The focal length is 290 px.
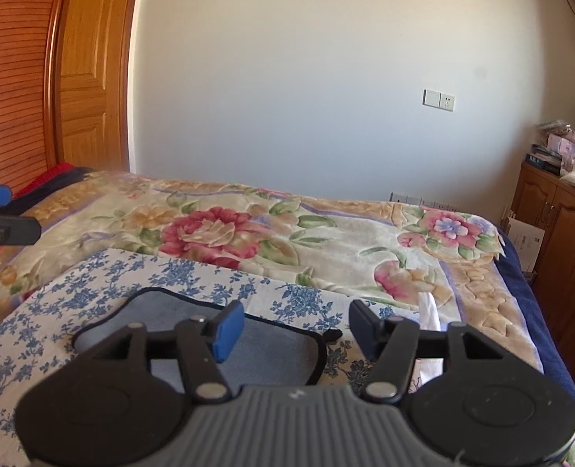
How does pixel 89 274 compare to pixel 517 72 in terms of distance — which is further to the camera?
pixel 517 72

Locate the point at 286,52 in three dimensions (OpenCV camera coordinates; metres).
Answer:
(-0.013, -0.971, 1.336)

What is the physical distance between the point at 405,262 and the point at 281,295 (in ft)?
1.014

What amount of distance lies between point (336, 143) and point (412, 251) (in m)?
0.995

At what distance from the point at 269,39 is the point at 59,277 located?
1.489 m

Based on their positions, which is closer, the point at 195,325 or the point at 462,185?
the point at 195,325

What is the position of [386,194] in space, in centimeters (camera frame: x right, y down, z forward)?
(54.8, -21.6, 153.0)

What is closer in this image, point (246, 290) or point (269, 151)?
point (246, 290)

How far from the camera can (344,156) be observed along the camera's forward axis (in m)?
1.507

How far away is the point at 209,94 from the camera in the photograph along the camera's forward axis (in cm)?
153.1

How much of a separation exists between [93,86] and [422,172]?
200.1 centimetres

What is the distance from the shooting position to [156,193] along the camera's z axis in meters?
0.866

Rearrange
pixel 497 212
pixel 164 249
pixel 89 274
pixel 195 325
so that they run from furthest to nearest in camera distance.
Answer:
pixel 497 212 → pixel 164 249 → pixel 89 274 → pixel 195 325

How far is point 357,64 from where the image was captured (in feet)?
4.198

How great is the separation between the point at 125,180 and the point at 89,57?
1084 millimetres

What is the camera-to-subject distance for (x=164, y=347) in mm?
82

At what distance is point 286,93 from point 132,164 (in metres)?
1.206

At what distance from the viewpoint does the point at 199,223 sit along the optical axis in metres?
0.717

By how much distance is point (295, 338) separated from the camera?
1.179 ft

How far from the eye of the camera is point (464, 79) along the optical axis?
1145 millimetres

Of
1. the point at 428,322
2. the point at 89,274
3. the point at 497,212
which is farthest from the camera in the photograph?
the point at 497,212

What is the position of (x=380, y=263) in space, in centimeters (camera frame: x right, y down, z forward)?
(19.5, 6.4, 58.4)

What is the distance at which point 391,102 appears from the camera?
1.321m
